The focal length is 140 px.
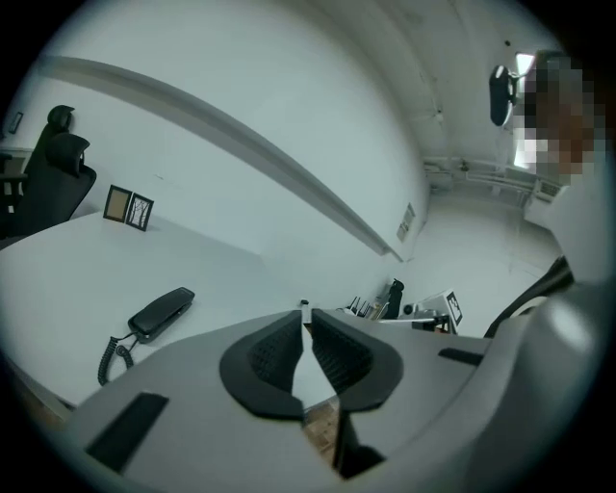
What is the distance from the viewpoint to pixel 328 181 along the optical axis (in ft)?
3.330

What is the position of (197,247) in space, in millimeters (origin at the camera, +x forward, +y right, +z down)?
(645, -567, 20)

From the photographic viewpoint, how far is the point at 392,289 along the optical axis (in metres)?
2.050

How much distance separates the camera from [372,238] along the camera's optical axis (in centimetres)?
177.7

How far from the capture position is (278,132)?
0.733 m

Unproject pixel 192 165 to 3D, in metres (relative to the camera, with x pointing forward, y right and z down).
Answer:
(0.672, -0.688, -0.475)

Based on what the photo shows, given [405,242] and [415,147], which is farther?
[405,242]

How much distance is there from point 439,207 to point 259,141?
305.3 cm

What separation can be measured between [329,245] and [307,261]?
0.277 metres

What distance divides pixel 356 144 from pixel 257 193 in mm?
901

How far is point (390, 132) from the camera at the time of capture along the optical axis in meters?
1.204

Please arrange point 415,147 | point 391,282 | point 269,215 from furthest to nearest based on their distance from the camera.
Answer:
1. point 391,282
2. point 415,147
3. point 269,215

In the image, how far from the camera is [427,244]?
2126 mm

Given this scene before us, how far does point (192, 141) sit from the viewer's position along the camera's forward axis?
0.617 metres

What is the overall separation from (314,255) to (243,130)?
1.125m

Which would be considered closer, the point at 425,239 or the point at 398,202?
the point at 398,202

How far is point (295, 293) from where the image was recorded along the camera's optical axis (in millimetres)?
1402
